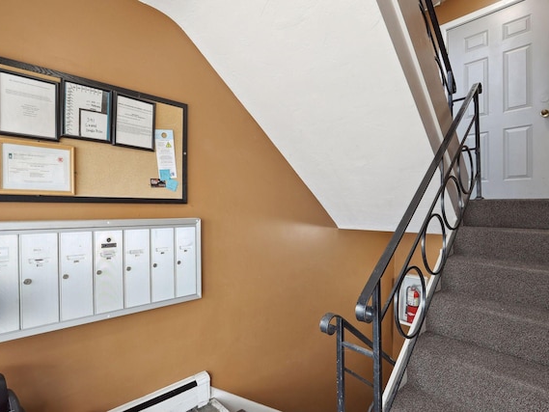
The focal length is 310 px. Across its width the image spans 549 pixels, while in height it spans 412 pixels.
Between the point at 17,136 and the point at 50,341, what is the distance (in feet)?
2.62

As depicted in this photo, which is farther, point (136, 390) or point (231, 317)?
point (231, 317)

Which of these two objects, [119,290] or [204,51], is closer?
[119,290]

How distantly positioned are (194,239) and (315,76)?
41.0 inches

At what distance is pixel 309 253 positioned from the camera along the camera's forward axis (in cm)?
236

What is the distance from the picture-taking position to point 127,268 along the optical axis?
1385mm

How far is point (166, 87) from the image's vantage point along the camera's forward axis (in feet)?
5.09

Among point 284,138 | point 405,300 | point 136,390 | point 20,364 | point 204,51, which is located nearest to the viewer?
point 20,364

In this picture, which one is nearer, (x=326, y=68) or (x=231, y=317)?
(x=326, y=68)

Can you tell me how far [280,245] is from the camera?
2.13m

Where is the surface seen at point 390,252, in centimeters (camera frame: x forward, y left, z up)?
(123, -45, -18)

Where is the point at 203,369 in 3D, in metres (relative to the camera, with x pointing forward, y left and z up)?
(1.68, 0.39, -0.89)

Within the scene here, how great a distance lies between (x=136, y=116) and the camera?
4.67 ft

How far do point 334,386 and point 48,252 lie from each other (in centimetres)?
238

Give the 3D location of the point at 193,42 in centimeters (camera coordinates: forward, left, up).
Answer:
(167, 44, 88)

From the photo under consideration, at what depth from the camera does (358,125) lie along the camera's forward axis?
173 centimetres

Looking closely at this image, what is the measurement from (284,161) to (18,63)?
1474 mm

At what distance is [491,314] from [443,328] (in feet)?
0.76

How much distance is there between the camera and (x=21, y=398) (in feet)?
3.69

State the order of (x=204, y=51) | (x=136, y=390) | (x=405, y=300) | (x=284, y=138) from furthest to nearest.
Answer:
(x=405, y=300), (x=284, y=138), (x=204, y=51), (x=136, y=390)

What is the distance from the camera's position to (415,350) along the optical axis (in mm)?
1493

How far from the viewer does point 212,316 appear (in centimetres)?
174

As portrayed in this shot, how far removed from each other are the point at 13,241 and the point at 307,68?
1.45 meters
